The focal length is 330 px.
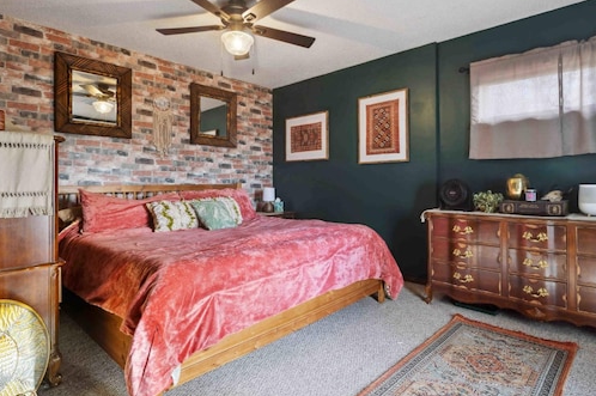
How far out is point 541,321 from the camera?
2683mm

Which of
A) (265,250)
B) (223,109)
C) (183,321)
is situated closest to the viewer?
(183,321)

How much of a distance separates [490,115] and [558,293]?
1796 mm

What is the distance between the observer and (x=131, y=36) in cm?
359

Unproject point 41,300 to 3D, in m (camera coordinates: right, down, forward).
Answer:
(-1.44, 0.58, 1.90)

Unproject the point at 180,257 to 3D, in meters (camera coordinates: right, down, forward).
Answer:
(-0.71, 0.36, 2.01)

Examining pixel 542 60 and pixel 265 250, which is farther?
pixel 542 60

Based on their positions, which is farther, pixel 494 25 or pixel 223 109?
pixel 223 109

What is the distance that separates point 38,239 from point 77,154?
2.09 m

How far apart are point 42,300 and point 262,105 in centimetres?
417

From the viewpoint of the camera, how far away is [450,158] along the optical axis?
12.1 feet

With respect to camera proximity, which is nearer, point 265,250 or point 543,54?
point 265,250

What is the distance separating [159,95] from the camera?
4219 mm

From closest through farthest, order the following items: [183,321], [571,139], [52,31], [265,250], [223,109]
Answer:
1. [183,321]
2. [265,250]
3. [571,139]
4. [52,31]
5. [223,109]

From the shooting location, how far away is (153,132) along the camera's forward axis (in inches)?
165

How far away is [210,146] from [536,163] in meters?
3.93

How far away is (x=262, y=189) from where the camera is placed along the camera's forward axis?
5.42 metres

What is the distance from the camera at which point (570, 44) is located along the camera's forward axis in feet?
9.26

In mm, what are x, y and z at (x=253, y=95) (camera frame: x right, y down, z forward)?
(-705, -1640, 5248)

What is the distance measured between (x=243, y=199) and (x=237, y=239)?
1.65 metres

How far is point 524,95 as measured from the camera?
3098 millimetres

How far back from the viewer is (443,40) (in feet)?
11.8

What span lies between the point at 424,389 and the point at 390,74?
11.4 ft
